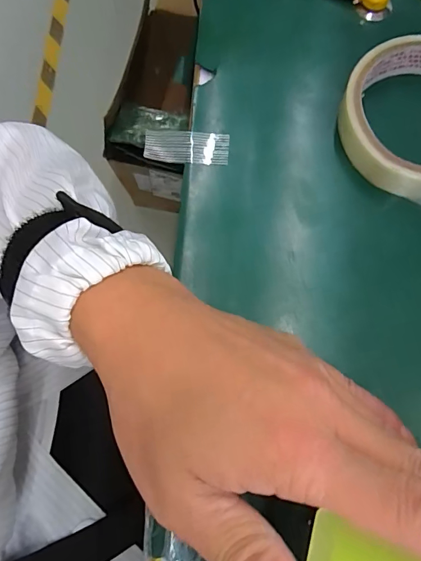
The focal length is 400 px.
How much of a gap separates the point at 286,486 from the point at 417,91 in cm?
24.1

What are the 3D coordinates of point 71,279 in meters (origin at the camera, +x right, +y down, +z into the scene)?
(-0.053, 0.001, 0.162)

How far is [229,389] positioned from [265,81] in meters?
0.194

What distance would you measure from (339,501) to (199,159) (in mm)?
185

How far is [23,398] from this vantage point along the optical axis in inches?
13.47

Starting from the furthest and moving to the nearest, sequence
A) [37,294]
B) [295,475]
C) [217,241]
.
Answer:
[217,241] → [37,294] → [295,475]

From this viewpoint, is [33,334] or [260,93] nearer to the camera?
[33,334]

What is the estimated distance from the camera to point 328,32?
25.1 centimetres

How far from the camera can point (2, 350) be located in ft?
0.951

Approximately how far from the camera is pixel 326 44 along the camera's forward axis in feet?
0.814

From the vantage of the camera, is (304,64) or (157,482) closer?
(157,482)

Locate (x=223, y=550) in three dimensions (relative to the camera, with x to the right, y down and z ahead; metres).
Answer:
(0.005, 0.083, 0.118)

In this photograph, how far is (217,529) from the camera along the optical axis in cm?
12.0

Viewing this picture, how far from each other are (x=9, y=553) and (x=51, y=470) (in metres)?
0.061

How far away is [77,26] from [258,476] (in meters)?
1.912

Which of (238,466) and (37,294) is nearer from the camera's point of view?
(238,466)

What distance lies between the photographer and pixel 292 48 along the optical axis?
0.246 m

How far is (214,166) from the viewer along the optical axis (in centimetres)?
23.1

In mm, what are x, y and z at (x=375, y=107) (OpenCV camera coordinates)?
(108, -110, 249)

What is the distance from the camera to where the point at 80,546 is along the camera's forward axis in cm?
31.4

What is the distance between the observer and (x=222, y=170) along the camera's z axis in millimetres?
232

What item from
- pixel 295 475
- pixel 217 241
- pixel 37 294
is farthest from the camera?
pixel 217 241
